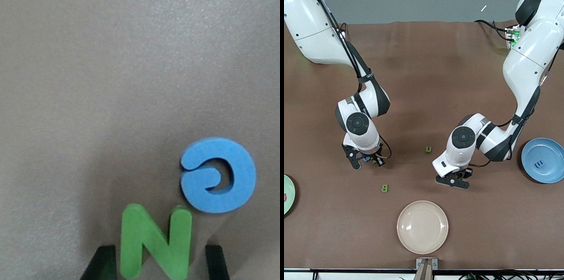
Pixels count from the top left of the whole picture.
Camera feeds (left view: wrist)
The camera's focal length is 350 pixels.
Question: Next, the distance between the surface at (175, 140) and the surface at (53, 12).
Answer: 7cm.

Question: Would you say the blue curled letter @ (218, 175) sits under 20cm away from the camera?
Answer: Yes.

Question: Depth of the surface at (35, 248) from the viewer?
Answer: 16cm.

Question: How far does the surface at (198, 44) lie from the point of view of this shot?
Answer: 14cm.

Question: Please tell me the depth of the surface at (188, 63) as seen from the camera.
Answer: 15cm.

